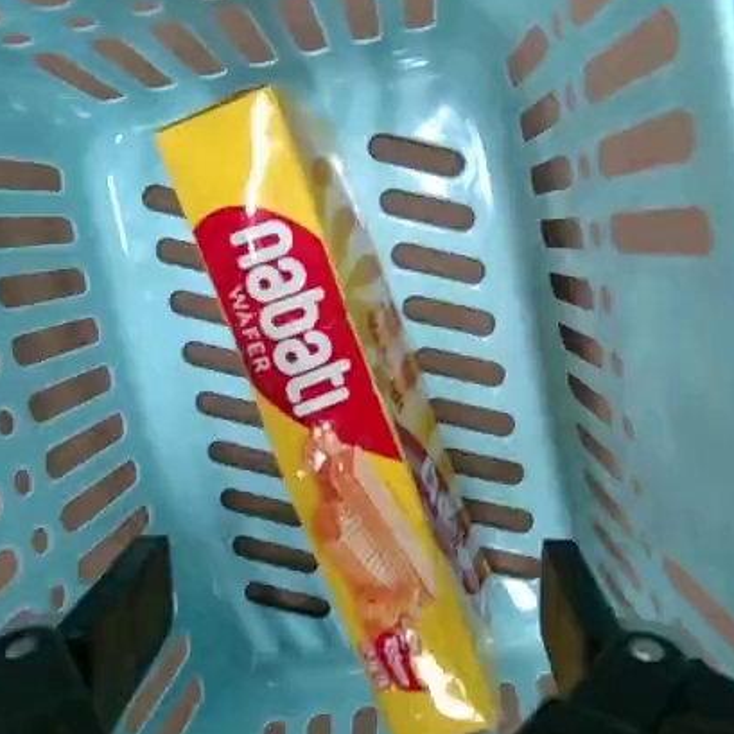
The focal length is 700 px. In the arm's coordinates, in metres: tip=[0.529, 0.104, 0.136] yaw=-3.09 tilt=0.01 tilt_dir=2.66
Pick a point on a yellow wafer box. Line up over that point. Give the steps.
Yellow wafer box: pixel (320, 483)
Where the gripper would land: (367, 487)
Error right in the image ≈ -0.013 m
Error up in the image ≈ 0.001 m
Image right, in the arm's axes = (cos(yaw), sin(yaw)) = (cos(-3.09), sin(-3.09)) = (-0.999, -0.052)
Image up, in the arm's axes = (-sin(yaw), cos(yaw)) = (0.052, -0.999)
Move = error right · image right + error up · image up = -0.013 · (-0.999, -0.052) + 0.001 · (0.052, -0.999) = (0.013, 0.000) m
New position = tip + move = (0.529, 0.104) + (0.013, 0.000) = (0.542, 0.104) m
Length of the move = √(0.013² + 0.000²) = 0.013 m
Lined up before the move (within 0.02 m)? 0.013 < 0.02, so yes
